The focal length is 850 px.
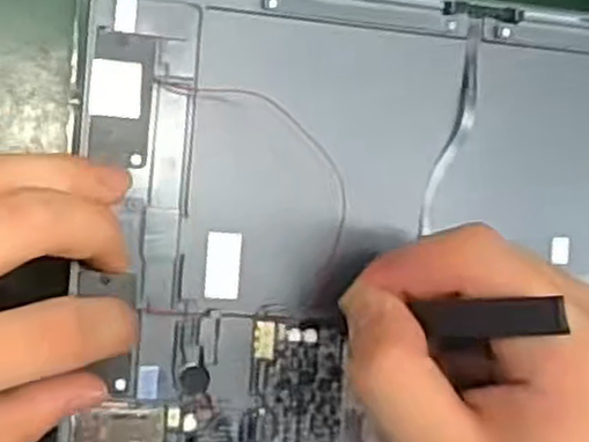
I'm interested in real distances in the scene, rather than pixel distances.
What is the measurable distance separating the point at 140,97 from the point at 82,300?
0.072m

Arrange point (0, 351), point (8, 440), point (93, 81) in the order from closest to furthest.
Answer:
point (0, 351) → point (8, 440) → point (93, 81)

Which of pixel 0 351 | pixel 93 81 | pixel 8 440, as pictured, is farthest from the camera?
pixel 93 81

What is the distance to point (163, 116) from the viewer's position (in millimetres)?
260

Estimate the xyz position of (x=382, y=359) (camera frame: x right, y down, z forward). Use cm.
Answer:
(2.2, 3.7, 23.1)

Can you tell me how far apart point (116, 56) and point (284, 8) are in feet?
0.186

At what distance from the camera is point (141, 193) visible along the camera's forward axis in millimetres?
258

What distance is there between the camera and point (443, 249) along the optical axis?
0.793 ft

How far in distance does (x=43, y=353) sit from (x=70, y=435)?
5.2 centimetres

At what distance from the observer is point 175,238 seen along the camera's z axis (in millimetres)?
262

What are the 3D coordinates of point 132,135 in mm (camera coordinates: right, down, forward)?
(-50, -26, 255)

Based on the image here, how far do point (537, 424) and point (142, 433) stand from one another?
11.2 centimetres

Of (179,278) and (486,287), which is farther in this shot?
(179,278)

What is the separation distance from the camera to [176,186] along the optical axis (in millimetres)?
262

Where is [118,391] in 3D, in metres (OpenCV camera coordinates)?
(-0.054, 0.052, 0.255)

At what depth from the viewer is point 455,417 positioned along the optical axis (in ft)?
0.760

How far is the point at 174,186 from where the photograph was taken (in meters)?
0.262

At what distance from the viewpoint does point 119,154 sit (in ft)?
0.831

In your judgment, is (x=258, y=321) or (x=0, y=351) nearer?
(x=0, y=351)

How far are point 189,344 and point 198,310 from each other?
0.011 metres

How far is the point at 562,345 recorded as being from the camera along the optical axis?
222mm

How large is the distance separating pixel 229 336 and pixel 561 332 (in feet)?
0.319

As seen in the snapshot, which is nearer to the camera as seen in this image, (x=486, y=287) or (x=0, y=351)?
(x=0, y=351)
